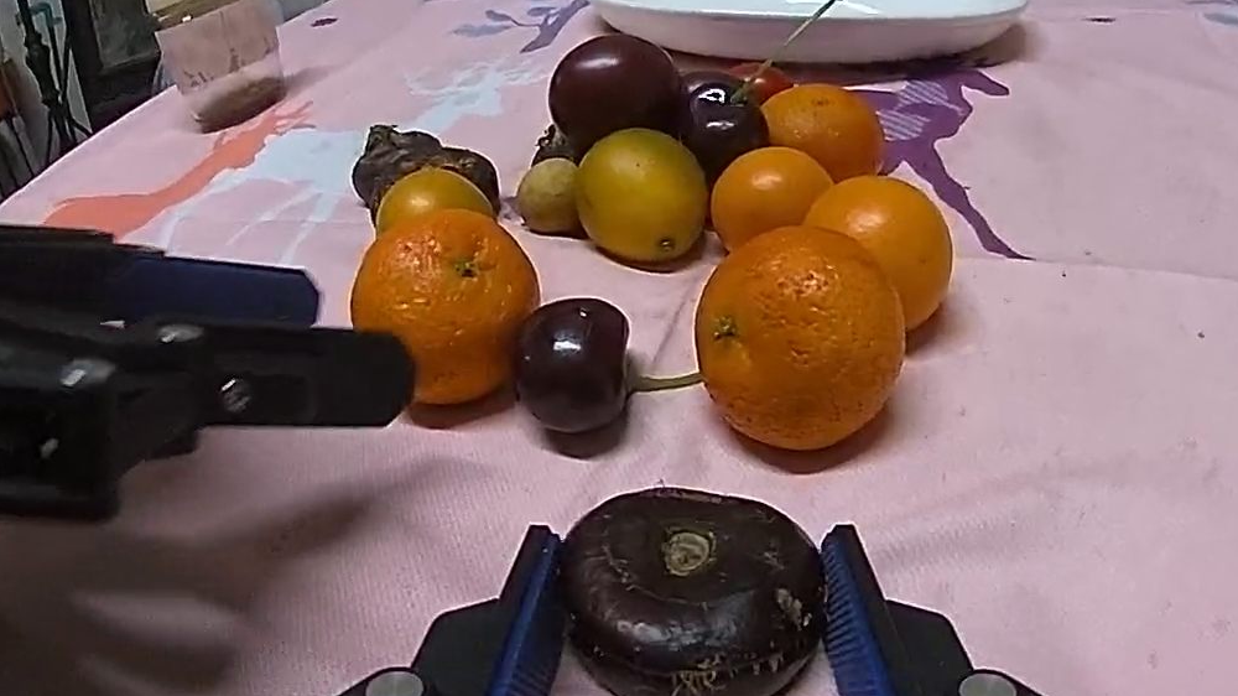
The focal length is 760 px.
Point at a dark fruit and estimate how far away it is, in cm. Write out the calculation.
Location: (692, 593)
Edges: (566, 603), (823, 603)
Apparent span = 823 - 566 = 257 px
Physical span ≈ 3.8 cm
Distance from the camera = focal length · physical span / apparent span = 760 · 3.8 / 257 = 11.2 cm
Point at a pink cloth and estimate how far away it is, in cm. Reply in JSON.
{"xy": [1139, 465], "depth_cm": 13.7}
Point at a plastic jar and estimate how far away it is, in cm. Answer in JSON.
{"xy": [211, 6], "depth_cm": 35.5}
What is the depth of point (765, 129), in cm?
22.0
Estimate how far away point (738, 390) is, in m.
0.145
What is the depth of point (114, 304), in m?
0.145
